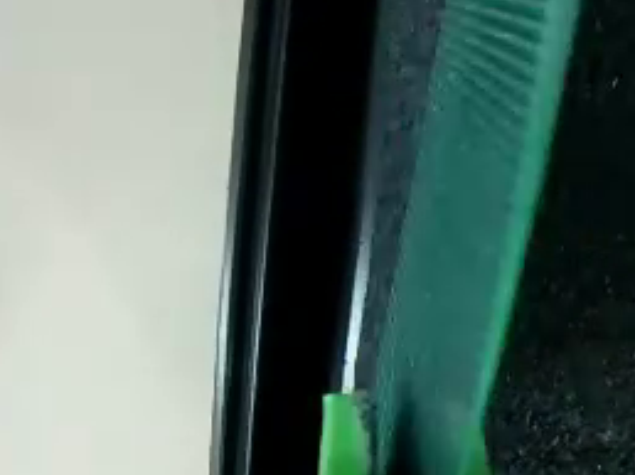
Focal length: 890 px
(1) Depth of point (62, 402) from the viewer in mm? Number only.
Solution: 290
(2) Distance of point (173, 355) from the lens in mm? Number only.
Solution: 250
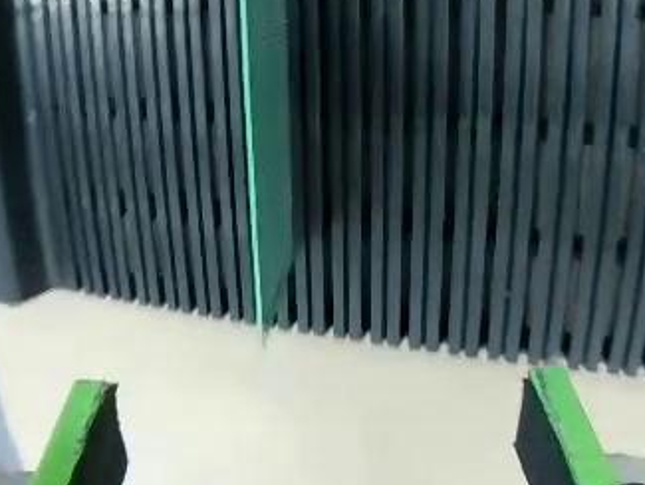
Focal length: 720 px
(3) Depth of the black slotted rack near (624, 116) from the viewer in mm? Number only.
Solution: 227
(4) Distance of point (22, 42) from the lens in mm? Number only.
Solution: 295
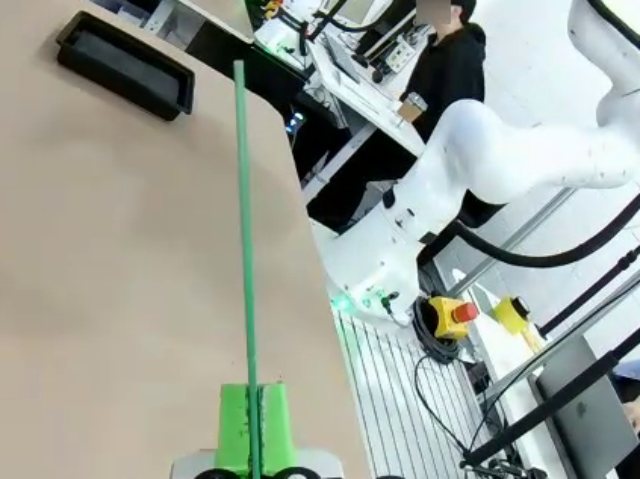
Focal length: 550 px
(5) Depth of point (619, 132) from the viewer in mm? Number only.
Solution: 832
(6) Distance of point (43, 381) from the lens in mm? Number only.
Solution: 305
